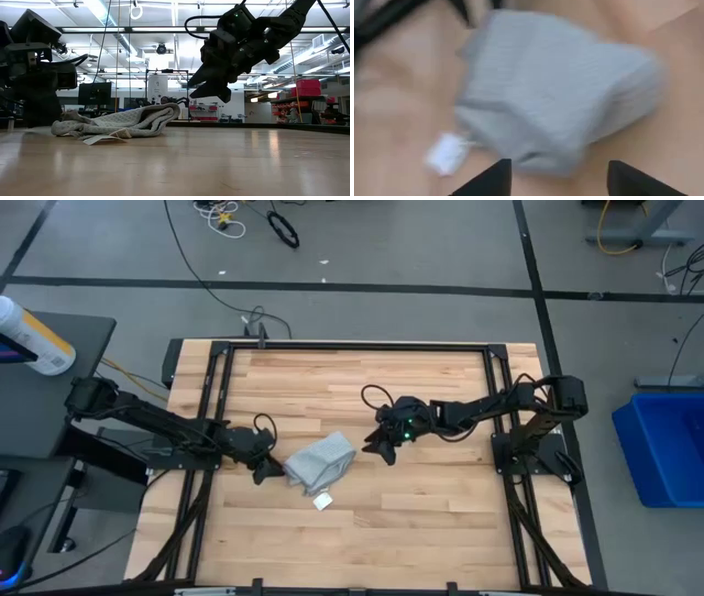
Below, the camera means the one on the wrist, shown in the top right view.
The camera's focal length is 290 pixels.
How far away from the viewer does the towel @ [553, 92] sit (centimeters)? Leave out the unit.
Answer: 18.9
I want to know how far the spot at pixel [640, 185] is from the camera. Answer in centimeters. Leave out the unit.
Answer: 7.9
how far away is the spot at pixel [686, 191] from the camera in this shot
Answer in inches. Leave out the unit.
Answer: 6.4
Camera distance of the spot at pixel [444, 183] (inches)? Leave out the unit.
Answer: 10.5
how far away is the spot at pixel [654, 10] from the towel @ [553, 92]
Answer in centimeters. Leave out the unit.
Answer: 13.0
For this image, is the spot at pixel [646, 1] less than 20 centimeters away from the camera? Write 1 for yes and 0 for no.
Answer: 0
